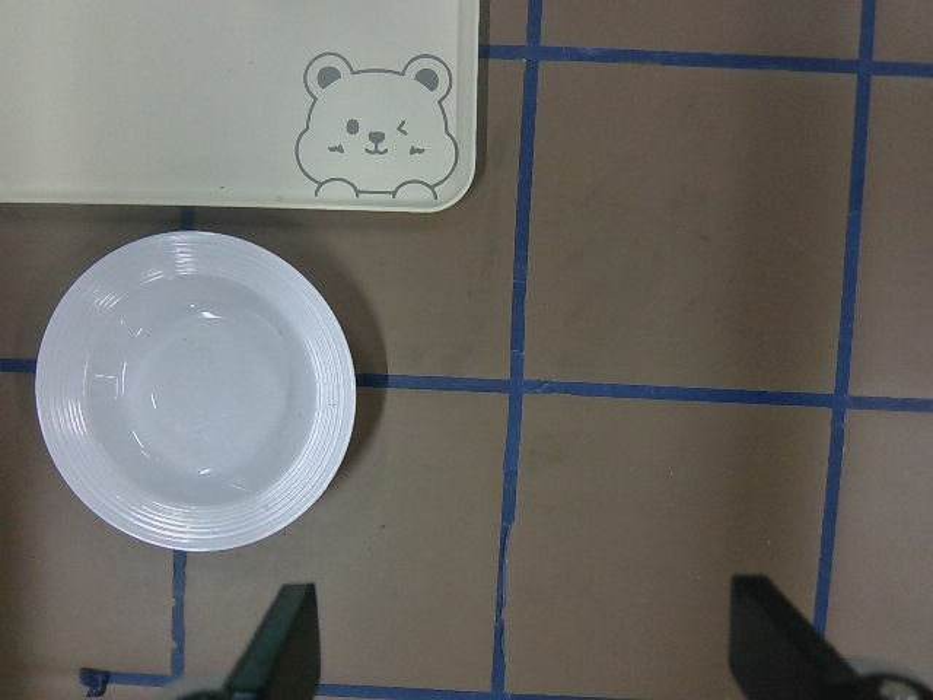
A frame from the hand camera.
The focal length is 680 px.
Input: To set a sponge in the same half of the image as the plate seen at (196, 385), should the robot put it in the left or right half?
Options: right | left
Output: left
Input: Suppose the photo fades out column by column, beginning on the left. Is the plate seen at (196, 385) gone before the middle of the picture?
Options: no | yes
Output: yes
